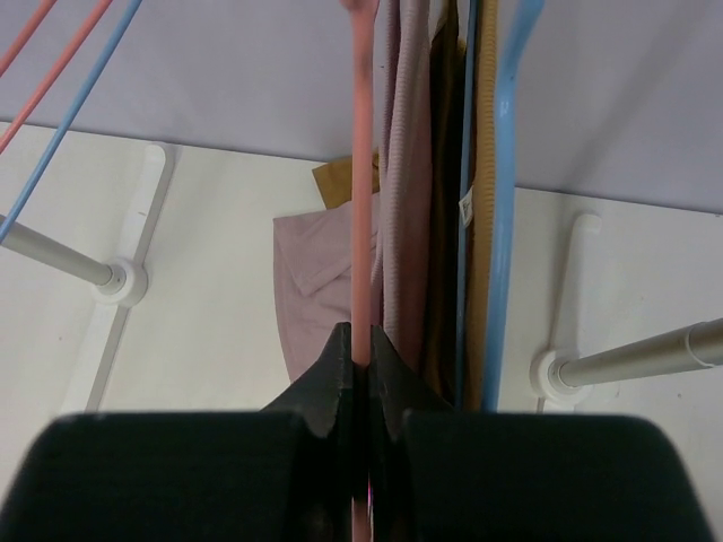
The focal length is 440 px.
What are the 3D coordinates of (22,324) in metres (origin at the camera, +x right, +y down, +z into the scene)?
(-0.419, 0.059, 0.533)

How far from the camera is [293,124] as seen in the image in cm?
50.1

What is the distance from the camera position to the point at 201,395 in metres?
0.492

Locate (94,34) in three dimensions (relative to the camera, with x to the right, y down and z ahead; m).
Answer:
(-0.254, -0.226, 0.409)

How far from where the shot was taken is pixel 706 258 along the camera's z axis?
494 millimetres

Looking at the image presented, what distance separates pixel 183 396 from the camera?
494 mm

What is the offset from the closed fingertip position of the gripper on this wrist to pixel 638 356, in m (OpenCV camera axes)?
(0.176, 0.032, 0.130)

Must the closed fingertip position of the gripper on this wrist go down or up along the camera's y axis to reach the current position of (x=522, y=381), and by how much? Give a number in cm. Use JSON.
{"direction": "down", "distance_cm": 9.3}

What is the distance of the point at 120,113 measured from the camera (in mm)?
542

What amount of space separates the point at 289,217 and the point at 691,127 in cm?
41.5

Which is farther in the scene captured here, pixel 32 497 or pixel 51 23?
pixel 51 23

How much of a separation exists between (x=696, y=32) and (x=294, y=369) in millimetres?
450

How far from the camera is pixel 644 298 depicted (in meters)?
0.486

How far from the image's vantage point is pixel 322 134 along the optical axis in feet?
1.676

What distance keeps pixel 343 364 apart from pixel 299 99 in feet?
1.339

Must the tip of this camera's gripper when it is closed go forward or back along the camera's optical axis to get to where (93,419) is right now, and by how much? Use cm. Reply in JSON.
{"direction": "back", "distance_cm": 11.5}

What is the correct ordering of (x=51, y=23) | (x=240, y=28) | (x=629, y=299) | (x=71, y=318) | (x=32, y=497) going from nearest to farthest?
1. (x=32, y=497)
2. (x=240, y=28)
3. (x=51, y=23)
4. (x=629, y=299)
5. (x=71, y=318)

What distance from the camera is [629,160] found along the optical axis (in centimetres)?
45.1

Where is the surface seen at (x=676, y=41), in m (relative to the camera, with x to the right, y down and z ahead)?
(0.219, -0.166, 0.309)

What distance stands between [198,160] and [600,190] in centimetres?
50.2

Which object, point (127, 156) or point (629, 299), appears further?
point (127, 156)

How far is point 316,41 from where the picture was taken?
371mm

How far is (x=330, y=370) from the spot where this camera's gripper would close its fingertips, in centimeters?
4.8

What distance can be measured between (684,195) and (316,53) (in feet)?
1.401

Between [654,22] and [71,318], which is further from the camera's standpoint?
[71,318]

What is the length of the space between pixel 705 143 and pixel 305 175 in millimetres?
421

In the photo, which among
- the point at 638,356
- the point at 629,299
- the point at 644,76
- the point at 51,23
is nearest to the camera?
the point at 638,356
